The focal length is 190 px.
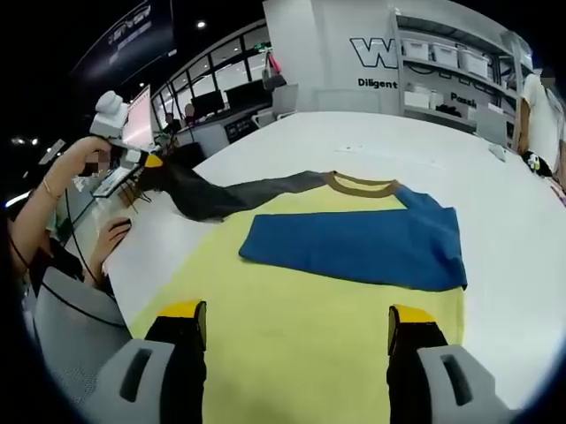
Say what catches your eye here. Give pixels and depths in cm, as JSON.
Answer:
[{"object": "brown collar", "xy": [363, 185], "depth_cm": 30.8}, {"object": "dark grey sleeve", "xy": [239, 194], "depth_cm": 33.8}, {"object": "yellow shirt", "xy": [301, 344], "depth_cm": 14.4}, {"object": "blue sleeve", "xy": [354, 243], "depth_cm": 22.2}, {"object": "white table", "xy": [354, 141], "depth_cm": 49.0}]

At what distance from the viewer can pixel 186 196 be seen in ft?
1.026

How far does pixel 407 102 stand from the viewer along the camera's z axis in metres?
1.323

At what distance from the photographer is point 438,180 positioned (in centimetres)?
29.4

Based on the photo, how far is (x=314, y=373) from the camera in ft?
0.396

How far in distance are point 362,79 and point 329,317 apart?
2.722 meters

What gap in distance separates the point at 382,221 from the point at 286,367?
0.214 metres

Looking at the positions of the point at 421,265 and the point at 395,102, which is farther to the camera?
the point at 395,102

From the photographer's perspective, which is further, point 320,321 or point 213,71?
point 213,71

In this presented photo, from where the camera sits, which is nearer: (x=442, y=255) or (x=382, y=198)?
(x=442, y=255)

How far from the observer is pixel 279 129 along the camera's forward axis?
725 mm

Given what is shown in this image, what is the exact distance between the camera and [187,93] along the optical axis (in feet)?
11.340

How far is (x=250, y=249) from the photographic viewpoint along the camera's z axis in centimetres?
23.9

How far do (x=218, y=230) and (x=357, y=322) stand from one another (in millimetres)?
236

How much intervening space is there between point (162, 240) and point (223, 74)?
169.44 inches

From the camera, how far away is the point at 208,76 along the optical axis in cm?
300.6

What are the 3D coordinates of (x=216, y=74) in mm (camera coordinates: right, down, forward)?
(-1721, -3270, 2925)

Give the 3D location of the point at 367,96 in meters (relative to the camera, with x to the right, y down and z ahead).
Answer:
(0.426, -0.720, 0.840)
